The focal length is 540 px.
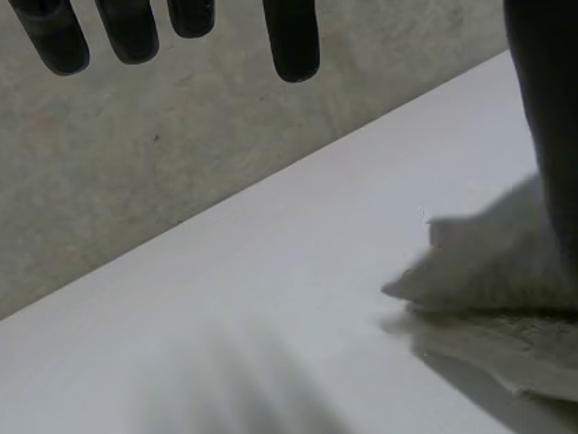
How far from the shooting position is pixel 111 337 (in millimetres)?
447

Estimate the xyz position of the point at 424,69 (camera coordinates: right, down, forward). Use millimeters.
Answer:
(179, -194, 703)

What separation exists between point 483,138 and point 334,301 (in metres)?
0.239

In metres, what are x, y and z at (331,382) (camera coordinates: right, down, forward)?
(0.024, 0.091, 0.299)

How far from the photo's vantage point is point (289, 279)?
41.4 centimetres

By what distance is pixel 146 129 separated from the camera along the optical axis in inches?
23.30

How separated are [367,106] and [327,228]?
0.277m

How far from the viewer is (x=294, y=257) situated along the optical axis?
0.439 metres

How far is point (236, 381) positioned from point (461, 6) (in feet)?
1.934

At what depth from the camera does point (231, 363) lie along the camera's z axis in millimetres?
351

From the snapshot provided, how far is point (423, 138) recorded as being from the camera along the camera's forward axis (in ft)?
1.842

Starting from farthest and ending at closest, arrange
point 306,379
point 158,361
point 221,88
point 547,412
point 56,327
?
point 221,88, point 56,327, point 158,361, point 306,379, point 547,412

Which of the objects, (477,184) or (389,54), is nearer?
(477,184)

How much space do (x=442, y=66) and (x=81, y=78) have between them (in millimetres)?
452

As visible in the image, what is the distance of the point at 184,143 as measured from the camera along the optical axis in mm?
611

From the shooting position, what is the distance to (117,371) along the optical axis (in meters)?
0.396

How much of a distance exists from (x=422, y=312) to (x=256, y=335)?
114 mm

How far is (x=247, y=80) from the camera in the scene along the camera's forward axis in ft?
2.037

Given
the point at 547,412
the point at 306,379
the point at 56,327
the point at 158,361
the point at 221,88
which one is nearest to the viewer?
the point at 547,412

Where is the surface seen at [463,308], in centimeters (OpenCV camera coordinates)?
(9.8, 5.1, 30.3)

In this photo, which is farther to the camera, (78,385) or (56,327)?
(56,327)

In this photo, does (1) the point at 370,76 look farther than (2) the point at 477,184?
Yes

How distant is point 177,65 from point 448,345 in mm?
435
